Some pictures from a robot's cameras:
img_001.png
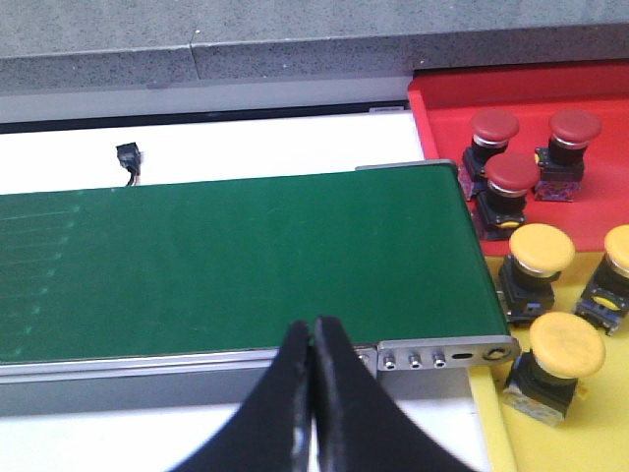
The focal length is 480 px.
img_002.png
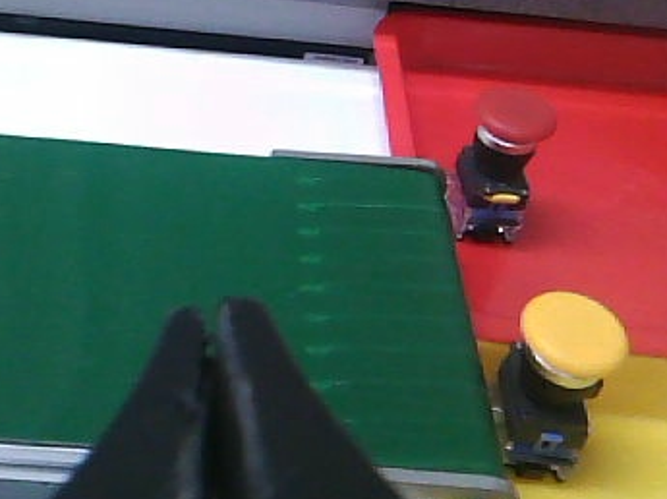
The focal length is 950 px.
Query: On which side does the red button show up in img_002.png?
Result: right
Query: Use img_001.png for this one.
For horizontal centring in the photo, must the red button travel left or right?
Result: left
